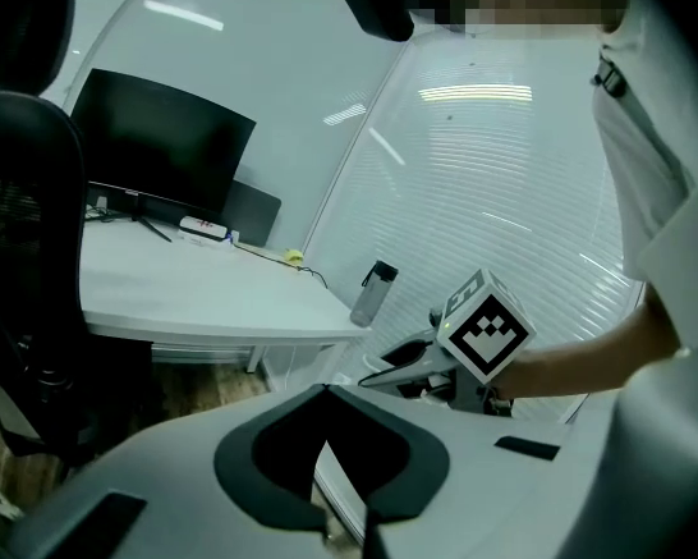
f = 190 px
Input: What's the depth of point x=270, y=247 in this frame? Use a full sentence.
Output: Point x=270, y=247 is at a depth of 92.9 cm.
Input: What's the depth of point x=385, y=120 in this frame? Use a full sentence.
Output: Point x=385, y=120 is at a depth of 83.2 cm.
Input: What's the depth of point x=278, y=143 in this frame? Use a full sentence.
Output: Point x=278, y=143 is at a depth of 73.1 cm.
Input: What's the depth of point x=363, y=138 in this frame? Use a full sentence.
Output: Point x=363, y=138 is at a depth of 91.5 cm.
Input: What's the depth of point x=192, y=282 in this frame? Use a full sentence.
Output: Point x=192, y=282 is at a depth of 36.7 cm.
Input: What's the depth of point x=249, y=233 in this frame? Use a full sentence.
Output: Point x=249, y=233 is at a depth of 79.6 cm.
